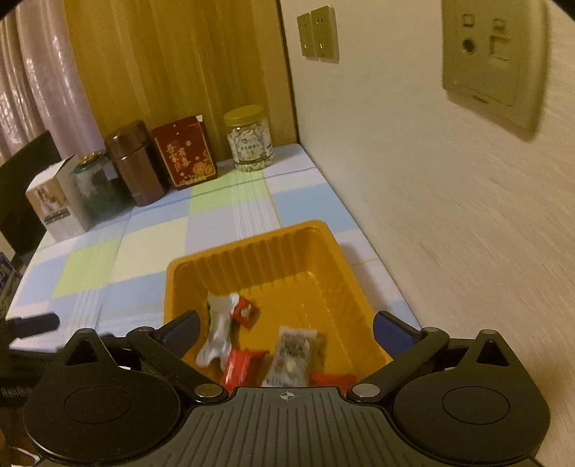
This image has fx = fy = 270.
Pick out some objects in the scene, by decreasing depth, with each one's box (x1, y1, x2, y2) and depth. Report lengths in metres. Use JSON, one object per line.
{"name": "jar with yellow lid", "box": [224, 105, 273, 171], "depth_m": 0.548}
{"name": "red box", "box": [150, 115, 217, 189], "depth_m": 0.531}
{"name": "brown metal canister", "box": [105, 120, 169, 206], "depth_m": 0.515}
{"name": "jar with yellow lid", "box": [74, 151, 127, 222], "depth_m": 0.509}
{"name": "curtain", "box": [64, 0, 295, 160], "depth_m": 0.459}
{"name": "beige wall socket", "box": [297, 13, 316, 57], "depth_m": 0.371}
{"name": "yellow plastic bin", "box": [164, 221, 391, 380], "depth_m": 0.368}
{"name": "beige wall socket", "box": [311, 6, 339, 60], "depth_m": 0.325}
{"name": "red snack packet", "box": [231, 296, 254, 329], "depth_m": 0.317}
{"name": "white plastic wrapper", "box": [196, 293, 239, 371], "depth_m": 0.284}
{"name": "red snack packet", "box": [220, 348, 268, 393], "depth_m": 0.254}
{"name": "white plastic wrapper", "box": [262, 326, 317, 387], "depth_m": 0.249}
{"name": "red snack packet", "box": [310, 373, 357, 395], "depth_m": 0.246}

